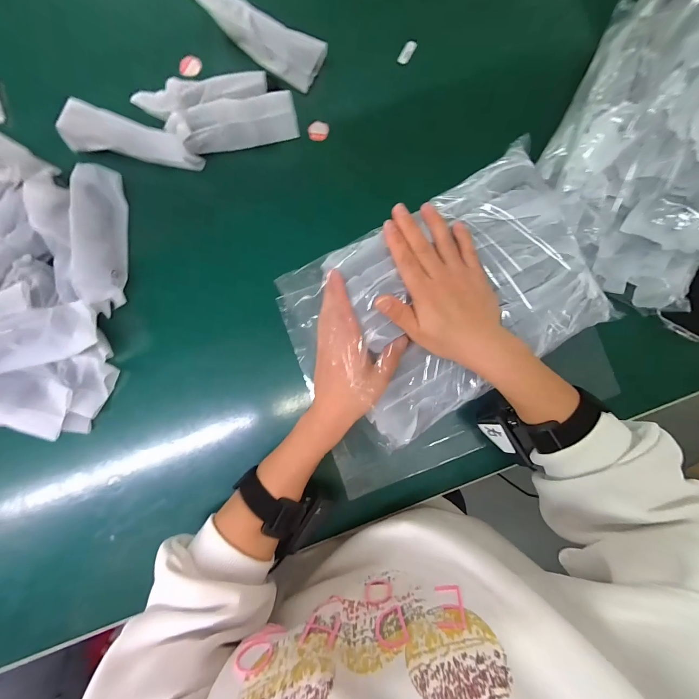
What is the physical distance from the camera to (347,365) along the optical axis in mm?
303

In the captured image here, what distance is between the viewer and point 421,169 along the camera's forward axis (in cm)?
39.3

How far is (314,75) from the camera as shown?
1.212 feet

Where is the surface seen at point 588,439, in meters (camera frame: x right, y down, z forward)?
(0.202, 0.076, 0.255)

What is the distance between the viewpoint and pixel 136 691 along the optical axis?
7.87 inches

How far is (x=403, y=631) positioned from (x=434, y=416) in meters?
0.178

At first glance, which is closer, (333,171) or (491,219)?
(491,219)

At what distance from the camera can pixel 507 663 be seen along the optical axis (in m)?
0.177

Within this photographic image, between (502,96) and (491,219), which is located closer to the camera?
(491,219)

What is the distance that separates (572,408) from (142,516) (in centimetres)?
45.7

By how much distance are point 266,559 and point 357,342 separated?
0.222m

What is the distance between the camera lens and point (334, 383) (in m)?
0.303

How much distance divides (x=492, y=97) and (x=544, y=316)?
0.271 metres

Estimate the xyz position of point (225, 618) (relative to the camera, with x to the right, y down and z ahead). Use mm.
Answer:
(-96, 209, 235)

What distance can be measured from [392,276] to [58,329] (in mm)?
343

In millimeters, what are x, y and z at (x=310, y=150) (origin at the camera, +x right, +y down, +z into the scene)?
(-50, -257, 390)

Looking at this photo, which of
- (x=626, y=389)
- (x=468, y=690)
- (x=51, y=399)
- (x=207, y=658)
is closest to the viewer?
(x=468, y=690)

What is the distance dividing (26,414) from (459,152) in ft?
1.872

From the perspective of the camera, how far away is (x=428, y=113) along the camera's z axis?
1.244ft

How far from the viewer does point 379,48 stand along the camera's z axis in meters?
0.378

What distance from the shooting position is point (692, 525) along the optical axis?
21.9cm

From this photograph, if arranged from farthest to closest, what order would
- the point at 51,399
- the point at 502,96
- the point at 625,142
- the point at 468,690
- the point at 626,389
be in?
the point at 626,389
the point at 502,96
the point at 51,399
the point at 625,142
the point at 468,690

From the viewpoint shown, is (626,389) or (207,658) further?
(626,389)
